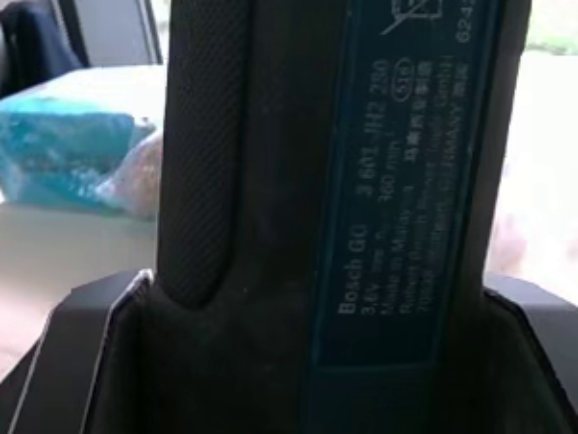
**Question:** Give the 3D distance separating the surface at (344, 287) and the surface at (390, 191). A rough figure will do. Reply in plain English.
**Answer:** The surface at (344, 287) and the surface at (390, 191) sit about 1 centimeter from each other.

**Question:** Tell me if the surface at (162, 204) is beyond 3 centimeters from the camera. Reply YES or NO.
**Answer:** YES

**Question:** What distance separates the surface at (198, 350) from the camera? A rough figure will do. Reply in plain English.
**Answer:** Looking through the camera, the surface at (198, 350) is about 7 centimeters away.

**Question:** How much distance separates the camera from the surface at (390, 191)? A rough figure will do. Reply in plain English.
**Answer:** The z-distance from the camera to the surface at (390, 191) is 7 centimeters.

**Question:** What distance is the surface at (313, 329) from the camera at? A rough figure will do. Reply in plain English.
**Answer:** The depth of the surface at (313, 329) is 7 centimeters.

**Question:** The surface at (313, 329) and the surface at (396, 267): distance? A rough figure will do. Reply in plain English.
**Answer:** distance from the surface at (313, 329) to the surface at (396, 267) is roughly 1 centimeter

